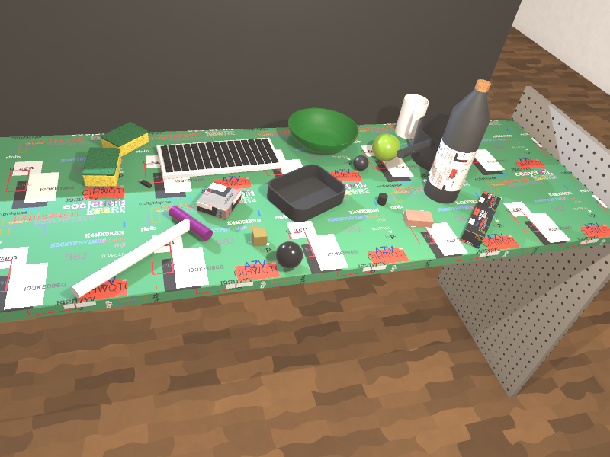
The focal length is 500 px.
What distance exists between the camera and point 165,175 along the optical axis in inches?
46.57

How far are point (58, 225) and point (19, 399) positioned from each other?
2.866 feet

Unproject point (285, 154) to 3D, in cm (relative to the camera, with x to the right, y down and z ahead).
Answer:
(-5.2, -19.8, 133.5)

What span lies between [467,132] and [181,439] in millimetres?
1237

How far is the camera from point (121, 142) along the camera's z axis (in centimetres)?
121.8

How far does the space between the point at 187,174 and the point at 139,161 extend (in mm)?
137

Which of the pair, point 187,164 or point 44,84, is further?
point 44,84

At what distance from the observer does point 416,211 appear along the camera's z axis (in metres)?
1.194

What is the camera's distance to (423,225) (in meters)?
1.179

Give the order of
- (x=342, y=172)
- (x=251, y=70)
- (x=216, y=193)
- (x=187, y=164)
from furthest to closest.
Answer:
(x=251, y=70)
(x=342, y=172)
(x=187, y=164)
(x=216, y=193)

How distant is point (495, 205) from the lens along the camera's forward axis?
1.224 m

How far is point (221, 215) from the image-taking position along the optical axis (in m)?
1.104

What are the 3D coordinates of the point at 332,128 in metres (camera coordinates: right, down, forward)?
(0.079, -0.291, 1.436)

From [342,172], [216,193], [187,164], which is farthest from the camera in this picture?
[342,172]

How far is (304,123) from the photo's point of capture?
142.4 cm

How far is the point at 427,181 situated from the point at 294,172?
0.344m

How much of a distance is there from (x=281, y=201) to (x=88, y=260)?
42.8 cm

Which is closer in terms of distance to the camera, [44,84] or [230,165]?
[230,165]

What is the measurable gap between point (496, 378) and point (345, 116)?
3.829 feet

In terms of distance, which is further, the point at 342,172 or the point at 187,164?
the point at 342,172

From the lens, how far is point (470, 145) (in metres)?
1.148

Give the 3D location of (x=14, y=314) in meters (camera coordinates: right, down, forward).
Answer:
(-0.514, 0.152, 0.876)

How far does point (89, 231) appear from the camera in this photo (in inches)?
40.68
